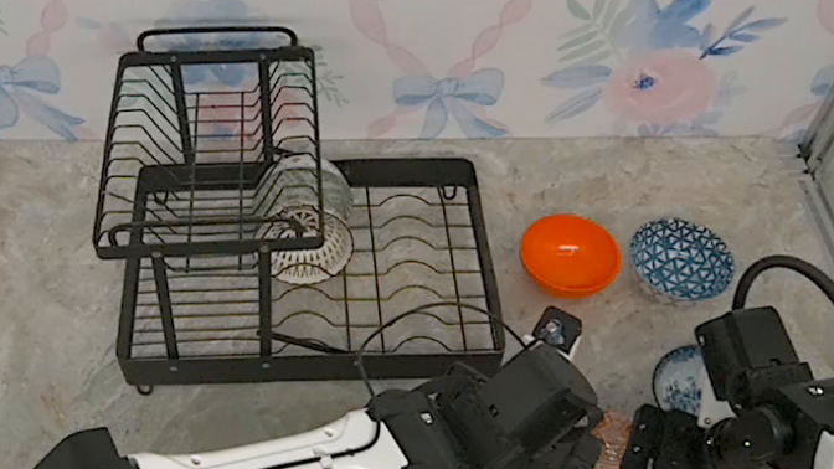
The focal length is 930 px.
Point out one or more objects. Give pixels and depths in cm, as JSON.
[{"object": "green geometric pattern bowl", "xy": [330, 187], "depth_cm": 109.6}, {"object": "orange plastic bowl", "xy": [562, 256], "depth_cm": 108.0}, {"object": "blue triangle pattern bowl", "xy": [673, 259], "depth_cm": 109.3}]
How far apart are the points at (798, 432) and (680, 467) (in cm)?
17.5
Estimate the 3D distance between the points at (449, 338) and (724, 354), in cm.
36.1
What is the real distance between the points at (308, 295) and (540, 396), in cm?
49.6
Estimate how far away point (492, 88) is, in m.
1.19
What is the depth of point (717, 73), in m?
1.17
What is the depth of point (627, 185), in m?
1.19
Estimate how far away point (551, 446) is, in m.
0.64
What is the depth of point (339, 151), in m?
1.22
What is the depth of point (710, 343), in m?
0.73
